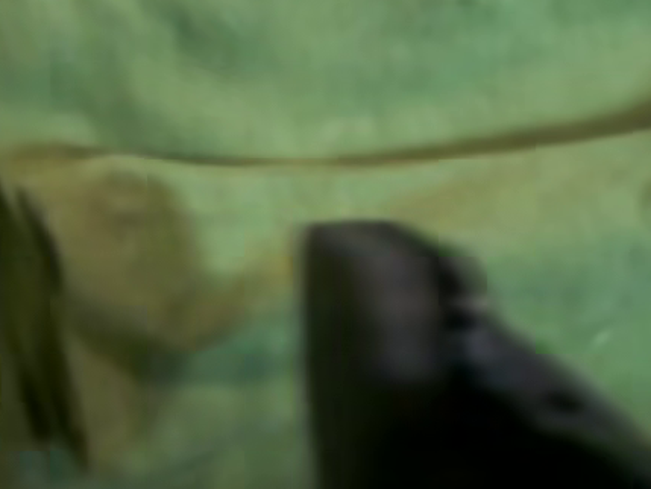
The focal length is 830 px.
* **the point at x=149, y=310 camera range (cm):** 12.8
* **camera depth of the point at x=292, y=451 (cm):** 14.4
* **point-to-point distance the point at x=600, y=205–the point at x=292, y=451 (cm):** 7.0
* **more remote of the point at x=396, y=8 and the point at x=175, y=271:** point at x=396, y=8
* **depth to the point at x=26, y=175 (cm):** 13.0
